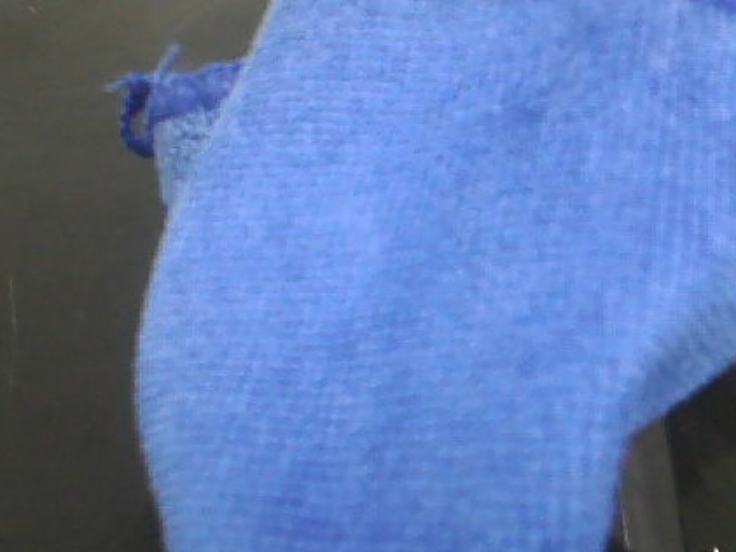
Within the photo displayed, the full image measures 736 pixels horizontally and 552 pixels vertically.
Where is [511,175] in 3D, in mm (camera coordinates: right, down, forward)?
(15, -11, 91)

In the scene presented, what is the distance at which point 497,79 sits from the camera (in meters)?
0.095

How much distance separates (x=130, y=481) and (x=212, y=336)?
275 mm

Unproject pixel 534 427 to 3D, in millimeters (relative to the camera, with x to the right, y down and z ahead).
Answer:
(15, 14, 81)

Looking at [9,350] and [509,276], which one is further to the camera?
[9,350]

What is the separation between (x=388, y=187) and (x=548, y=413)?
2.8 cm

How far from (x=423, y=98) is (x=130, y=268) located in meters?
0.343

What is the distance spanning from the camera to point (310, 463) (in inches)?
3.20

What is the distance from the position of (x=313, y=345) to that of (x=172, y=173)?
0.147ft

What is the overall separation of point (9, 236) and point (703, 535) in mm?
499

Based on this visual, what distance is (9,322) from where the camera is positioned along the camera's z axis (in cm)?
38.8

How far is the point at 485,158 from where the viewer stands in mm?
92

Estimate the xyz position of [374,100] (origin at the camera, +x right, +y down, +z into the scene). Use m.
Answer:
(0.001, -0.019, 0.095)

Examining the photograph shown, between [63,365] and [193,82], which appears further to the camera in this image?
[63,365]

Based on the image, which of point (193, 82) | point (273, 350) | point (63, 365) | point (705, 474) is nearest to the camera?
point (273, 350)

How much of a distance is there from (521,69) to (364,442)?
0.044 metres

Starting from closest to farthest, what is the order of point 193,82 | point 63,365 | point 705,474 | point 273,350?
point 273,350, point 193,82, point 63,365, point 705,474

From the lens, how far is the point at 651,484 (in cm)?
36.2

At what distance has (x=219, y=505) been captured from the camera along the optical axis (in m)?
0.081

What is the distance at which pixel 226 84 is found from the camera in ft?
0.362

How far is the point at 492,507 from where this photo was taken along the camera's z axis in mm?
79

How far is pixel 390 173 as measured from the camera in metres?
0.092

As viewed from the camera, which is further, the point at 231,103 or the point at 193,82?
the point at 193,82
